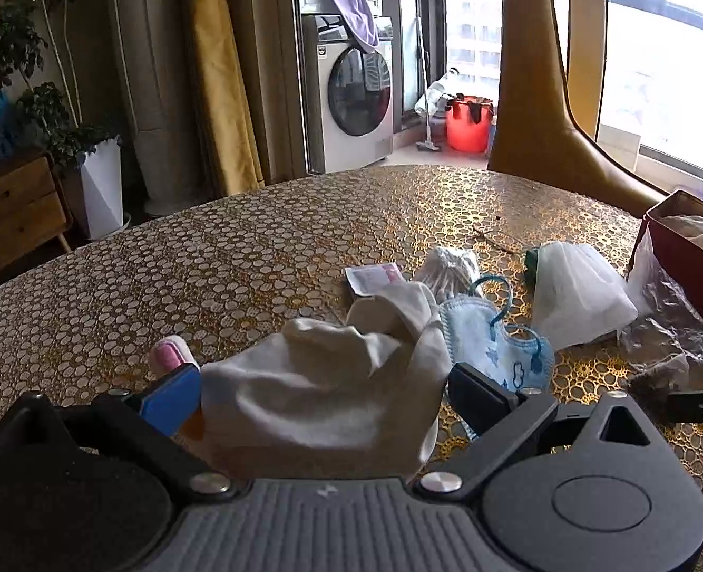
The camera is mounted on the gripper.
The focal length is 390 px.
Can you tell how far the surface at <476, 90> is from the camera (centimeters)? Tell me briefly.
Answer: Along the camera's viewing axis, the surface at <476, 90> is 236.7cm out.
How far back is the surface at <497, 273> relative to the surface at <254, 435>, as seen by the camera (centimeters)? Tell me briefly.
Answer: With the surface at <254, 435> set to zero depth, the surface at <497, 273> sits at 22.6cm.
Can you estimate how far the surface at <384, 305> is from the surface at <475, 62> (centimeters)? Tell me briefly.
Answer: The real-world distance between the surface at <475, 62> and the surface at <384, 305> is approximately 274.2cm.
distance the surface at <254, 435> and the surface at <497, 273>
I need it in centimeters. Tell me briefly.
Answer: The Euclidean distance from the surface at <254, 435> to the surface at <497, 273> measures 29.6cm.
